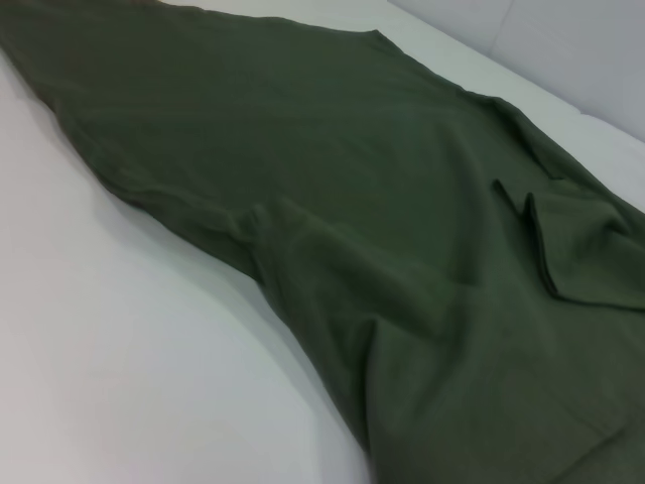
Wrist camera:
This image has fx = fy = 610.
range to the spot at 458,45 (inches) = 39.9
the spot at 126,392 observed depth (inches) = 8.7
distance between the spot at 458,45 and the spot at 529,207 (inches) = 24.8
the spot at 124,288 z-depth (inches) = 10.5
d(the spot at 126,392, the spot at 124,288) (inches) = 2.3
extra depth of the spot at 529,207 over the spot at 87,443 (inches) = 10.4
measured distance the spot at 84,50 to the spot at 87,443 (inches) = 14.4
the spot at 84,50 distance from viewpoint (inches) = 18.8
